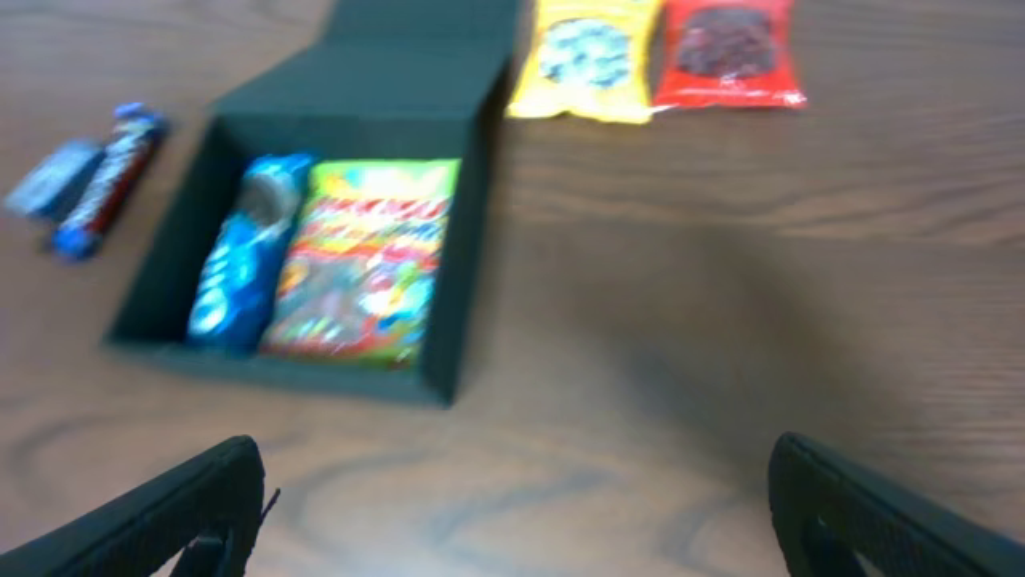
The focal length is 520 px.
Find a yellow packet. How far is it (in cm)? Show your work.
Position in the image: (582, 77)
Endpoints: (528, 56), (646, 61)
Apparent size = √((646 − 528)² + (61 − 56)²) = 118 px
Actual size ≈ 9.9 cm
Depth = focal length × actual size ÷ apparent size = 520 × 9.9 ÷ 118 = 43.6 cm
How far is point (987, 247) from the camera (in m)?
0.352
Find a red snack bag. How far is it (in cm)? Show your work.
Position in the image: (727, 50)
Endpoints: (667, 54), (790, 54)
Apparent size = 790 − 667 = 123 px
Actual size ≈ 9.6 cm
Depth = focal length × actual size ÷ apparent size = 520 × 9.6 ÷ 123 = 40.6 cm
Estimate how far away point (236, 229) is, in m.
0.370
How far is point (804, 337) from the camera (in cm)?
34.0
